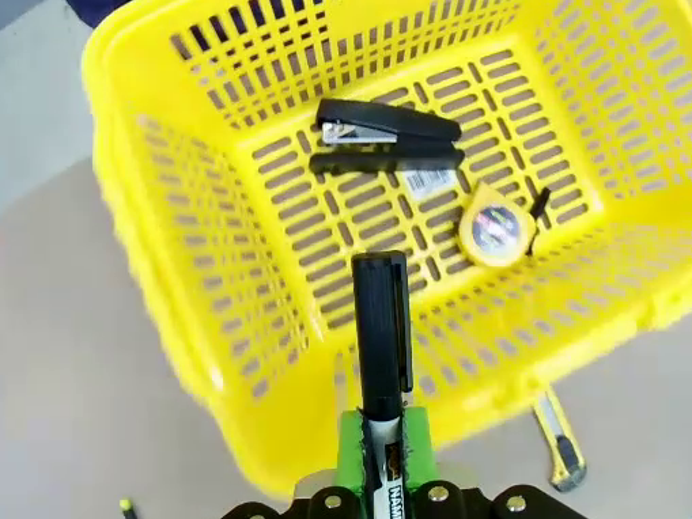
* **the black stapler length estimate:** 0.106 metres
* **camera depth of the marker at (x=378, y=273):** 0.129 metres
